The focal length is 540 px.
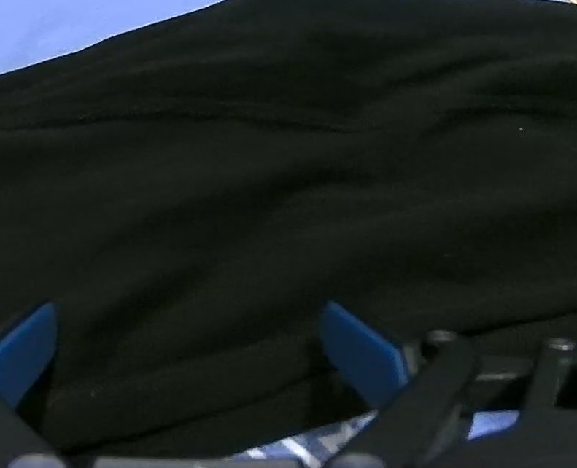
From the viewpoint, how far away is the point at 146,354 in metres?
0.166

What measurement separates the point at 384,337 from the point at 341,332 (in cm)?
2.0

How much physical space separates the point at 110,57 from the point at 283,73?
0.077 metres

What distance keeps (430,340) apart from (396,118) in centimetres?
14.2

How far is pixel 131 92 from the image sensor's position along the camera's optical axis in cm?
20.9

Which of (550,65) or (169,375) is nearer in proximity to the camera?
(169,375)

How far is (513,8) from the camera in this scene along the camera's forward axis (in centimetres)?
27.8

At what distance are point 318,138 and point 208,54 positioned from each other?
60mm

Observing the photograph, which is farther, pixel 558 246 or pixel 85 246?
pixel 558 246

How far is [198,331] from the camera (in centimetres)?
17.2

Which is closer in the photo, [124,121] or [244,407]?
[244,407]

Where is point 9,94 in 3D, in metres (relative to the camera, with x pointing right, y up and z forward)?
(-0.121, 0.061, 0.210)

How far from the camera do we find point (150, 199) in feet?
0.616

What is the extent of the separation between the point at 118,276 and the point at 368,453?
0.124 m

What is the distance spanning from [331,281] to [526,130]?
128mm

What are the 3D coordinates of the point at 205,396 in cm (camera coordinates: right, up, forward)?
(-2.4, -5.1, 16.3)

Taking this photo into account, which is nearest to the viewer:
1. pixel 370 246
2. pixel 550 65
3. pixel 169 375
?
pixel 169 375

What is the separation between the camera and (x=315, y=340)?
0.176 metres

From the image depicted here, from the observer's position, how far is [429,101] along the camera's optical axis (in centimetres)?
23.6

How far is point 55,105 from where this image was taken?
0.202 metres

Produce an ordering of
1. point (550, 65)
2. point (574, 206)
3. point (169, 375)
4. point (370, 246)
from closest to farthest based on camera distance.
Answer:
point (169, 375)
point (370, 246)
point (574, 206)
point (550, 65)

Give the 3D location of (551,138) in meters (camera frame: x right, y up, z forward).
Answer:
(0.128, 0.042, 0.237)

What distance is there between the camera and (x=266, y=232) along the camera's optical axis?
0.640 ft
